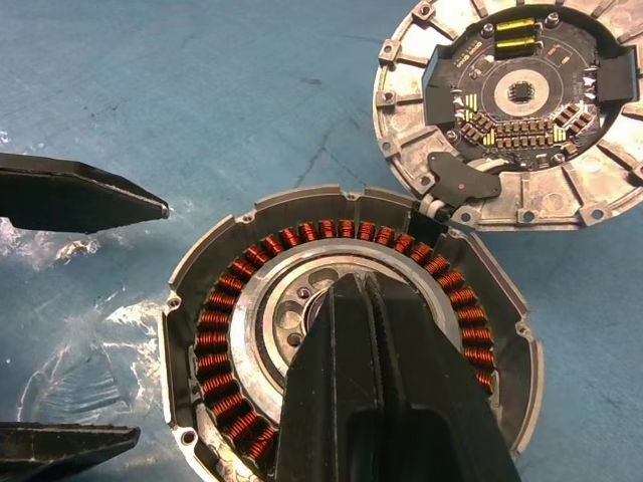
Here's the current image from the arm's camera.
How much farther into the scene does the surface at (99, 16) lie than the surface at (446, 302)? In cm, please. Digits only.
17.7
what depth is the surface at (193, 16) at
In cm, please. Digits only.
29.7
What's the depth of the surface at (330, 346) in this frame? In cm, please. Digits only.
6.9
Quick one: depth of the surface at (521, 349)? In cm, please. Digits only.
10.4
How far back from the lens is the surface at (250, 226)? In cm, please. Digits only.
12.7
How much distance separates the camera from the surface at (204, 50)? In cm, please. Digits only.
26.5
